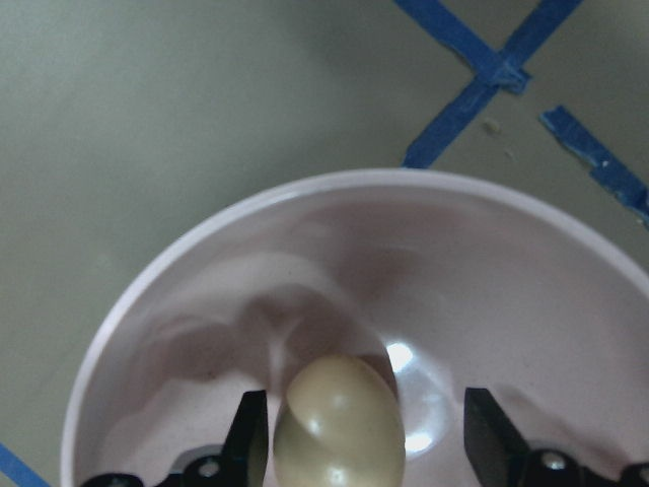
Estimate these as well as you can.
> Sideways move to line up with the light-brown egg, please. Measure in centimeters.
left: 1.0 centimeters
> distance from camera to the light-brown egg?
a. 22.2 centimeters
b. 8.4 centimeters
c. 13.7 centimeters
c. 13.7 centimeters
